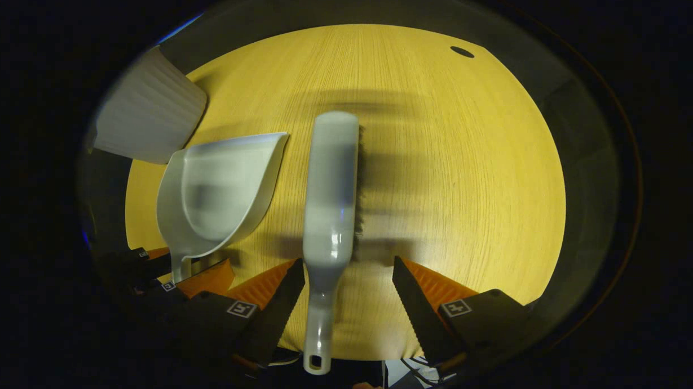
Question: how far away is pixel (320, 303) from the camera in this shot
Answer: 12.6 cm

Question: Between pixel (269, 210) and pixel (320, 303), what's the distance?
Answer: 11.7 cm

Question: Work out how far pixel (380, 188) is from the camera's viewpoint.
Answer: 16.9 cm

